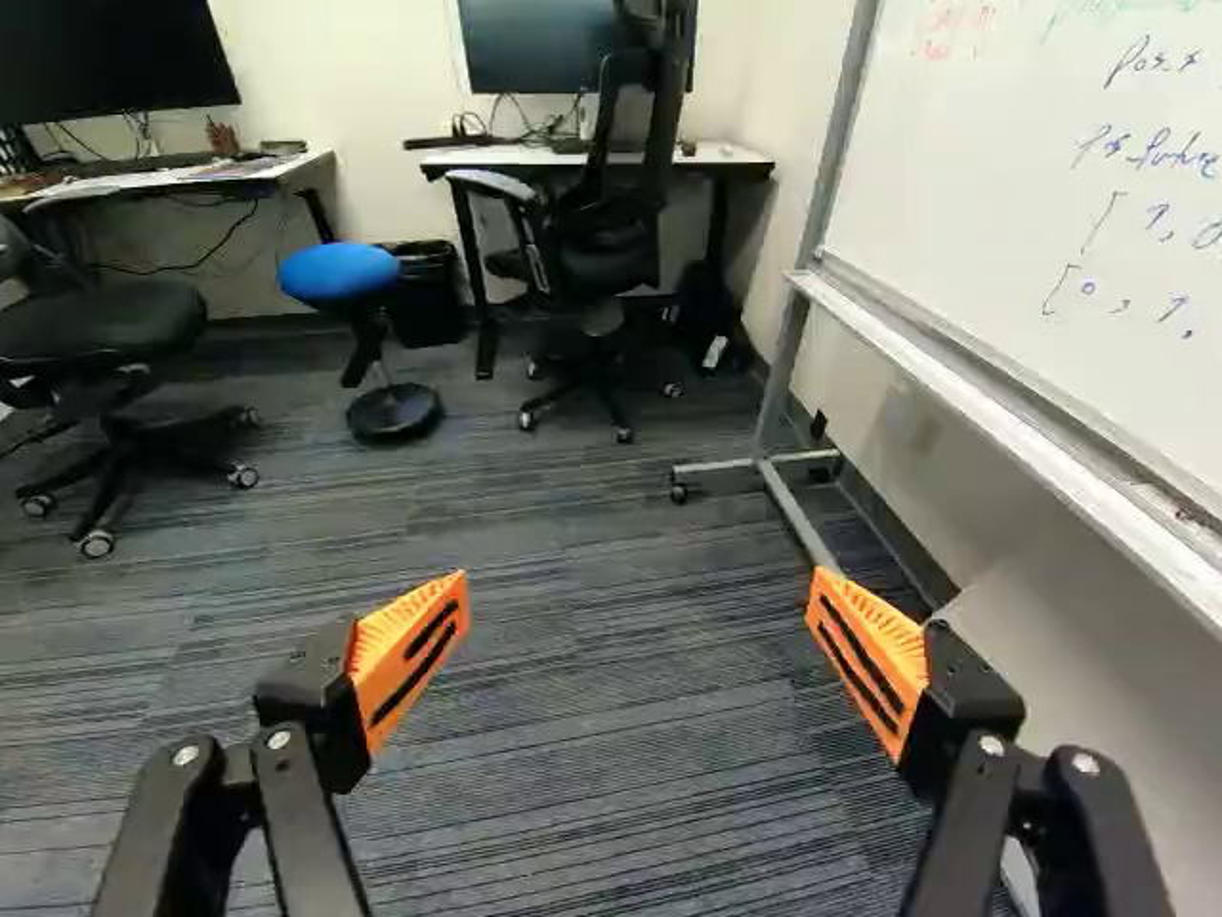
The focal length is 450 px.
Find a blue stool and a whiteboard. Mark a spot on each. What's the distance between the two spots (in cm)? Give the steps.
Blue stool: pixel (340, 277), depth ~ 122.4 cm
Whiteboard: pixel (1028, 191), depth ~ 54.3 cm
Difference across the image ~ 128.7 cm
Depth difference = 122.4 - 54.3 = 68.1 cm
Distance = sqrt(difference across the image**2 + depth difference**2) = sqrt(128.7**2 + 68.1**2) = 145.6 cm
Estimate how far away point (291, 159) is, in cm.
157.8
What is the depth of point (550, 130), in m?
1.778
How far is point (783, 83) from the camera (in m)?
1.579
